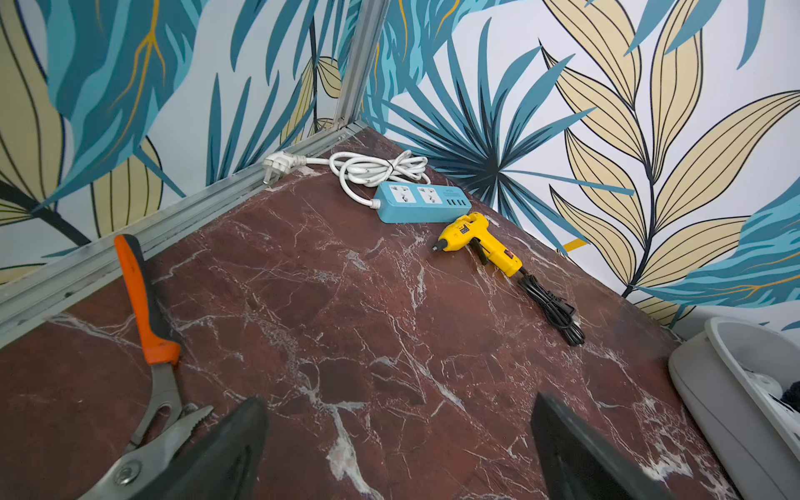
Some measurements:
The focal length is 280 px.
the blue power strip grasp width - 2.2 inches
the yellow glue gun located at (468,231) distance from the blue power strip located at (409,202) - 3.8 inches
